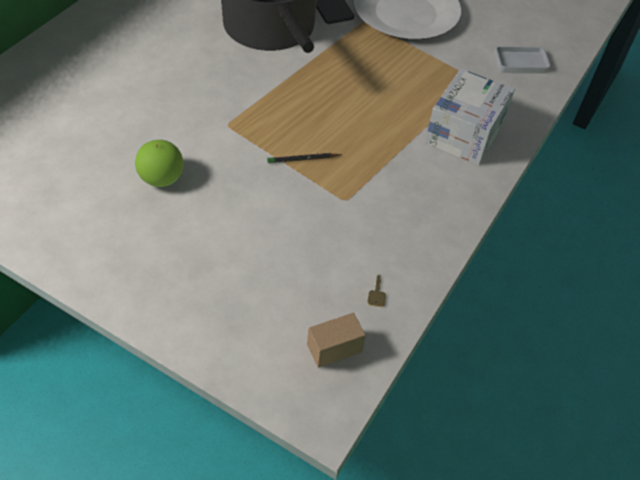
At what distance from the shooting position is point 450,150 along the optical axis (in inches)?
54.95

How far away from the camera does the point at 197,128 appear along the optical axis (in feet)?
4.608

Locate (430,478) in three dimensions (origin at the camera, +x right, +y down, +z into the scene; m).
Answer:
(0.256, 0.552, 1.760)

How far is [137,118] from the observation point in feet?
4.630

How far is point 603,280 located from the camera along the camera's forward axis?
2.139m

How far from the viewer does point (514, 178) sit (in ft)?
4.508

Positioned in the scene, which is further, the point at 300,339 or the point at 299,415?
the point at 300,339

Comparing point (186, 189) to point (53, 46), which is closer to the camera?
point (186, 189)

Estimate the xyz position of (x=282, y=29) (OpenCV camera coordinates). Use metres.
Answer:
(-0.075, -0.419, 1.515)

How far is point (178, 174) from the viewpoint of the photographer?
1287 millimetres

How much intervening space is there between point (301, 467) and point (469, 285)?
0.697 m

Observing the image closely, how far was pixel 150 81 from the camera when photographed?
1475 millimetres

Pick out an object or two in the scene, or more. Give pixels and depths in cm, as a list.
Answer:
- tray (521,59): 157.9 cm

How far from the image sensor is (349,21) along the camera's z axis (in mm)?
1629

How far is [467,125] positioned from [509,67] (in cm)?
28.5

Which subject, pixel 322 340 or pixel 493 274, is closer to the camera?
pixel 322 340

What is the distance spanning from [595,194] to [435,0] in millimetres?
969

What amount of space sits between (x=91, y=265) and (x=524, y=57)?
97.0 cm
